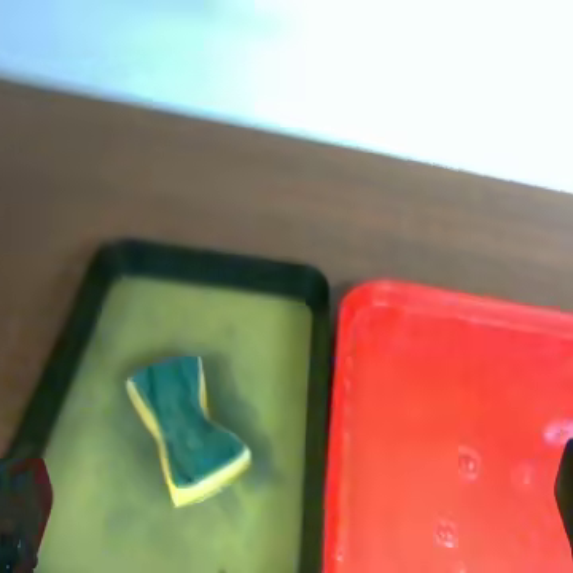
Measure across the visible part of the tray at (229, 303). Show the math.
Actual span ≈ 19.2 cm
Opposite edges: (31, 403), (326, 414)
Apparent span = √((326 − 31)² + (414 − 403)²) = 295 px
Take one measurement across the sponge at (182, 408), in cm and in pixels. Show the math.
Actual span ≈ 9.2 cm
Opposite edges: (163, 361), (217, 491)
Apparent span = √((217 − 163)² + (491 − 361)²) = 141 px
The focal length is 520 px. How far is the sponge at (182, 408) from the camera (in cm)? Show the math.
Depth = focal length × actual span / apparent span = 520 × 9.2 / 141 = 33.9 cm
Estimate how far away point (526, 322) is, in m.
0.467
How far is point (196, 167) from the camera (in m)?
0.543
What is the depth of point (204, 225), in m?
0.488
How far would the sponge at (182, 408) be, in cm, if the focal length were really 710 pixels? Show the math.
Depth = focal length × actual span / apparent span = 710 × 9.2 / 141 = 46.3 cm
